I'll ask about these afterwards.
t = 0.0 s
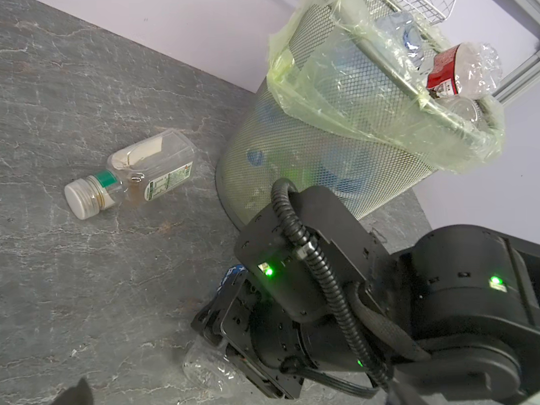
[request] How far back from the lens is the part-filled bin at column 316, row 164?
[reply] 38.6 centimetres
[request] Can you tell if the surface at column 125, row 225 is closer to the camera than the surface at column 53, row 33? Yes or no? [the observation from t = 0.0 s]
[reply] yes
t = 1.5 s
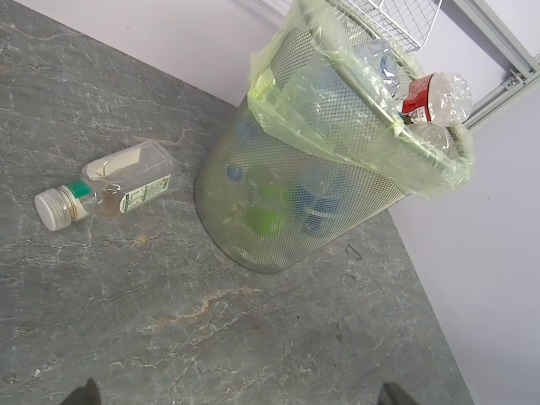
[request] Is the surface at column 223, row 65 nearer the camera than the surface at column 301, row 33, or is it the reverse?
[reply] the surface at column 301, row 33
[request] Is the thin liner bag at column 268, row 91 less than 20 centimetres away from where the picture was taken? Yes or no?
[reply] no
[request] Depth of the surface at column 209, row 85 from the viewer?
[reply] 69.7 centimetres
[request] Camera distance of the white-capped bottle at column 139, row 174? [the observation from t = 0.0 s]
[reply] 38.3 centimetres
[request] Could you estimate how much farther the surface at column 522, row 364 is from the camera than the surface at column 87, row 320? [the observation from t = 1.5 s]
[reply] 40.9 centimetres
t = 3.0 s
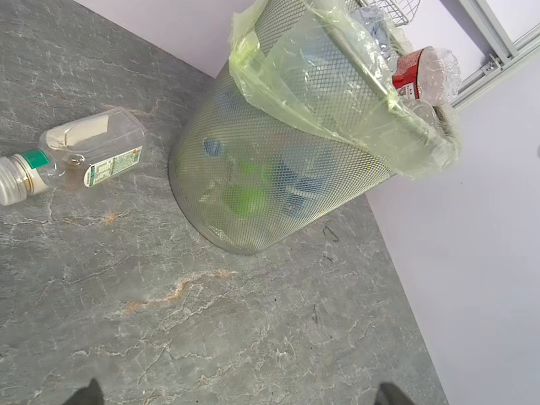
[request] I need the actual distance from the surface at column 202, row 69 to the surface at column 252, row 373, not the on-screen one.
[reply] 53.4 centimetres
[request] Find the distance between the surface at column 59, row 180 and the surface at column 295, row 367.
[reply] 37.3 centimetres
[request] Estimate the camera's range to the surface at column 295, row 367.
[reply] 46.1 centimetres
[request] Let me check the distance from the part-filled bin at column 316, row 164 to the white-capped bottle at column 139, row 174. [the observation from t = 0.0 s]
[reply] 20.4 centimetres
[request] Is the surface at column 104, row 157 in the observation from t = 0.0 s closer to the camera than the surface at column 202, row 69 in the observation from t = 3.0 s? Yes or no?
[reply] yes
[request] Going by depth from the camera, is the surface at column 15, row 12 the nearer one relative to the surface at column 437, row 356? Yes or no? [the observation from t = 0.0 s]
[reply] no
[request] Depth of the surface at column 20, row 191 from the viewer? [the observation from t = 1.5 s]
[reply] 34.6 centimetres
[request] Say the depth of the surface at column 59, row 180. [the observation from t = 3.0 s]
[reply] 35.1 centimetres
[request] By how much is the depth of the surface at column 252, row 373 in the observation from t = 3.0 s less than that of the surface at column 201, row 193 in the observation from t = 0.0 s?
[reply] 8.7 centimetres
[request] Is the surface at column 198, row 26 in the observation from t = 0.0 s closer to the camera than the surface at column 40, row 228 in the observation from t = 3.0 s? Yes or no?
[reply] no
